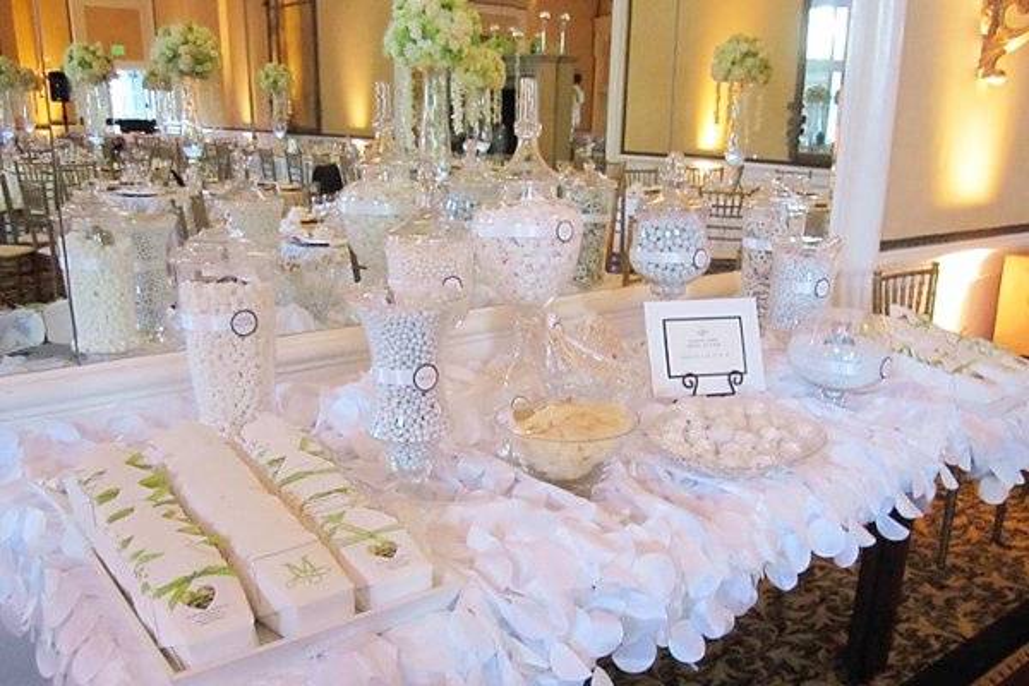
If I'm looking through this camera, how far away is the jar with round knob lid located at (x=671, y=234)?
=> about 8.8 ft
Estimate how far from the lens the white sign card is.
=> about 8.2 ft
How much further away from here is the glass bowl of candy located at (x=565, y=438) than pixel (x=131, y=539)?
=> about 1.1 ft
